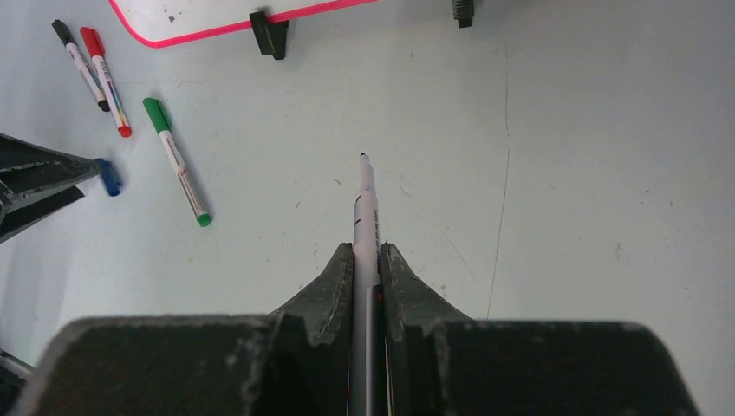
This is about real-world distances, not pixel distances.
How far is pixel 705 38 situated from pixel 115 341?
29.9cm

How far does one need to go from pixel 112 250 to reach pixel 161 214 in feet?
0.230

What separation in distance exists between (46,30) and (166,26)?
232 mm

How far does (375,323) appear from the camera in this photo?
0.349ft

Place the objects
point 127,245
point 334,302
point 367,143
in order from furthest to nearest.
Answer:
point 127,245 → point 367,143 → point 334,302

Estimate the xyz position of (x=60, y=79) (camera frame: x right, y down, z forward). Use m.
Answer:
(-0.344, -0.144, 0.408)

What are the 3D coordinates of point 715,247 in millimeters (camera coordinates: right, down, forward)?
(187, 21, 200)

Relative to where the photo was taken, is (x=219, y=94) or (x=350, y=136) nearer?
(x=350, y=136)

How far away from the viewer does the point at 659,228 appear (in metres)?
0.209

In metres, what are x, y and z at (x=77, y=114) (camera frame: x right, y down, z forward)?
(-0.312, -0.101, 0.392)

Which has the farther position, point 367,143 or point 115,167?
point 115,167

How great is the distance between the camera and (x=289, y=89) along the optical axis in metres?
0.304

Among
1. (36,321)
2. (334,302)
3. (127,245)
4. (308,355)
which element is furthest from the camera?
(36,321)

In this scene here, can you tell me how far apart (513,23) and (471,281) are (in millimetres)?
174

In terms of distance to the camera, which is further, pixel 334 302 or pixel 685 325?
pixel 685 325

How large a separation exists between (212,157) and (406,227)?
18.4 centimetres

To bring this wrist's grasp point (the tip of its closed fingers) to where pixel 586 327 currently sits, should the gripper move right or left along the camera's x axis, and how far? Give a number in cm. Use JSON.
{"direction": "right", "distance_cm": 2.0}

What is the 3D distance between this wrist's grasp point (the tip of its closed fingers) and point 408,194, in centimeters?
11.8

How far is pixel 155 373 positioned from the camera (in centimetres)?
3.1

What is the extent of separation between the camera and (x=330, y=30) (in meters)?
0.296

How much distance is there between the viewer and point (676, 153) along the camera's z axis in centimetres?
21.0

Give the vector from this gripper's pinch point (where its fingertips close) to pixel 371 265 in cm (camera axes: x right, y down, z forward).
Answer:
(0.1, 0.2, -2.6)

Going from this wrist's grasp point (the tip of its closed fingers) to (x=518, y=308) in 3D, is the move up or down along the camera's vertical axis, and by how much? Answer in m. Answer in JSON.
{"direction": "down", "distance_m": 0.045}

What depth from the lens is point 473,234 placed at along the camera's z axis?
24.4cm

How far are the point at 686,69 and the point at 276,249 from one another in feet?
0.953

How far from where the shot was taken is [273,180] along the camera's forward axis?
0.300 metres

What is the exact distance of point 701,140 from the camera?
207mm
